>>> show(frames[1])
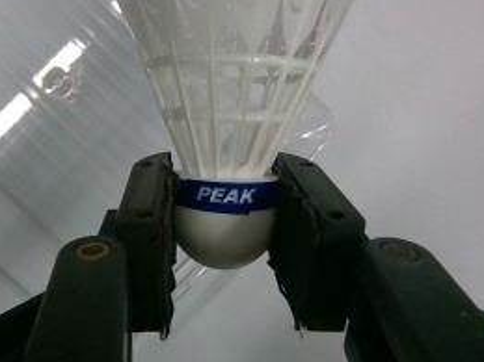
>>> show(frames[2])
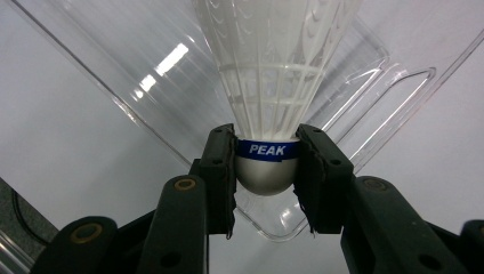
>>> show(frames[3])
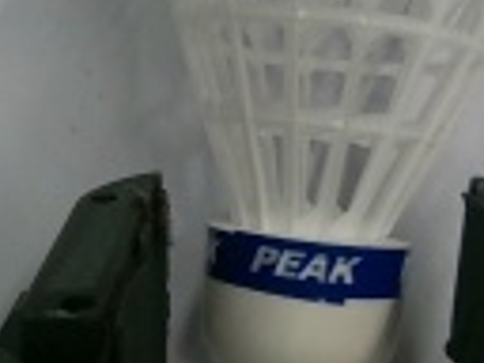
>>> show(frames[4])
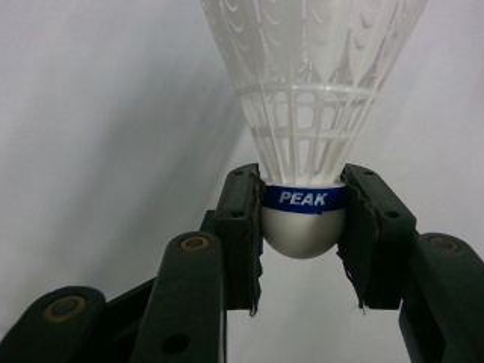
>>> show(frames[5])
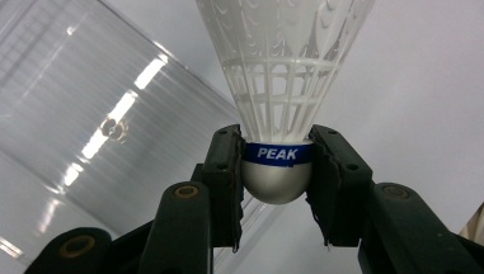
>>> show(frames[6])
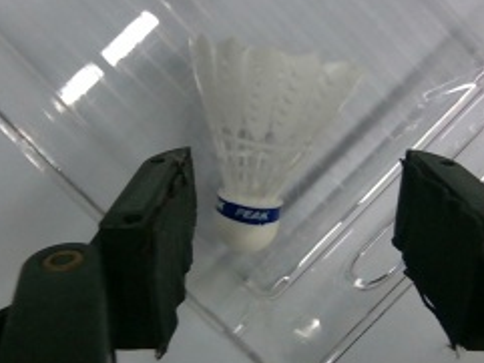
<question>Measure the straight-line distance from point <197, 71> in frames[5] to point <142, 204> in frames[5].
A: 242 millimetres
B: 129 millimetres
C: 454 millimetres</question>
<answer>B: 129 millimetres</answer>
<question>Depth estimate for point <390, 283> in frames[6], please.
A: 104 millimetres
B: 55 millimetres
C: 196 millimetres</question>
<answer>C: 196 millimetres</answer>
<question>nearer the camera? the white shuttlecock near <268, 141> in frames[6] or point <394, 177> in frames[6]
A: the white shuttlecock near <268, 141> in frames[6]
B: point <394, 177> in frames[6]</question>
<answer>A: the white shuttlecock near <268, 141> in frames[6]</answer>
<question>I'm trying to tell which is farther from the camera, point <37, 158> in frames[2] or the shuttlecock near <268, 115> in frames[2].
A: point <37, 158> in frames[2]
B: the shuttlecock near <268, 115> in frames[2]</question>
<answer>A: point <37, 158> in frames[2]</answer>
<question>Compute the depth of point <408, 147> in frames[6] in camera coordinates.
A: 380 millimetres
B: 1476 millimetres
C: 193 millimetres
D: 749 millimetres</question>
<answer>C: 193 millimetres</answer>
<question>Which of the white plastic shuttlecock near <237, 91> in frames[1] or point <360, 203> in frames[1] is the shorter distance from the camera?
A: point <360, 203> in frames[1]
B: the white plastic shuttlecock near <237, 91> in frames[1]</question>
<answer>B: the white plastic shuttlecock near <237, 91> in frames[1]</answer>
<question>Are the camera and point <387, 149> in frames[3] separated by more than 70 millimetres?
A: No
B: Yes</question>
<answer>B: Yes</answer>
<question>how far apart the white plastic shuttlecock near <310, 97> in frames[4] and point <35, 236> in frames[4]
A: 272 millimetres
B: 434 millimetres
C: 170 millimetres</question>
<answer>C: 170 millimetres</answer>
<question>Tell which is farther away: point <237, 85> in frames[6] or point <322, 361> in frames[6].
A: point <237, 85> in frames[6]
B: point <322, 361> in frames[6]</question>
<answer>B: point <322, 361> in frames[6]</answer>
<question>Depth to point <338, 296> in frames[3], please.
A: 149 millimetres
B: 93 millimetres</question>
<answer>B: 93 millimetres</answer>
